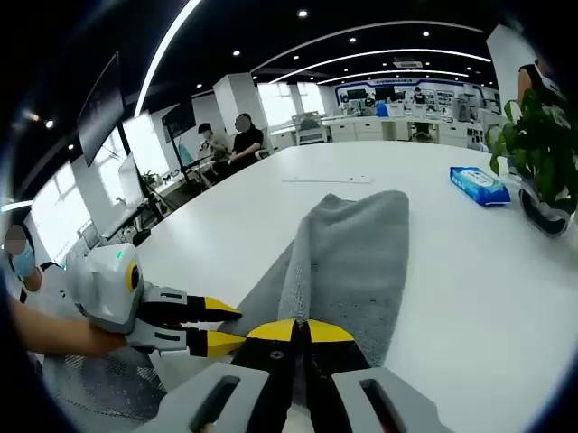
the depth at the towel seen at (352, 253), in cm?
Roughly 24.6 centimeters from the viewpoint.
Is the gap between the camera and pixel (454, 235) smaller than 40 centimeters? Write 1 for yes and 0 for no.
1
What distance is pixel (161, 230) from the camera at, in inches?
Somewhere near 22.9 inches.
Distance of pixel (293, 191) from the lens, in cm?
51.9 centimeters or so.
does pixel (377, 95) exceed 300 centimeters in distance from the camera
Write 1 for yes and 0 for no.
1
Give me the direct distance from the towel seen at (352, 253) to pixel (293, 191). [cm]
Looks like 31.8 centimeters.
